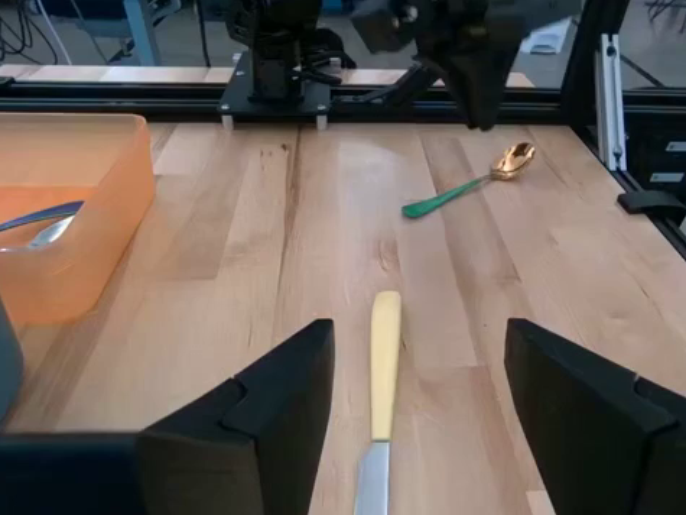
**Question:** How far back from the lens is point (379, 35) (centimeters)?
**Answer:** 32.0

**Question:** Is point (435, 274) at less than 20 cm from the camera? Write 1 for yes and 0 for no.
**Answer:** 0

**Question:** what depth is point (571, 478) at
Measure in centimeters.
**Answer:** 7.4

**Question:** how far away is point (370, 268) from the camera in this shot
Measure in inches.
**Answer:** 14.1

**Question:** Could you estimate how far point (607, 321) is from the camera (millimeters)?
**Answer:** 312

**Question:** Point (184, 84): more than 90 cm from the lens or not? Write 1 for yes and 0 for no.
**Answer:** 0

